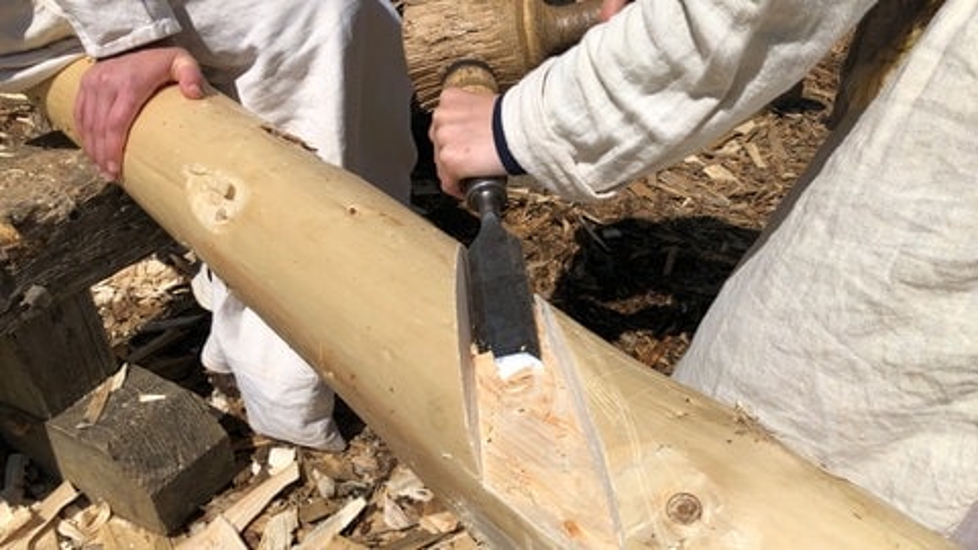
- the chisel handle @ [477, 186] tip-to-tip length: 0.5 feet
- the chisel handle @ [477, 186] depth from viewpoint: 5.4 feet
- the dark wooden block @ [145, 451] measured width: 0.6 feet
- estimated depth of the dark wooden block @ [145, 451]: 7.2 feet
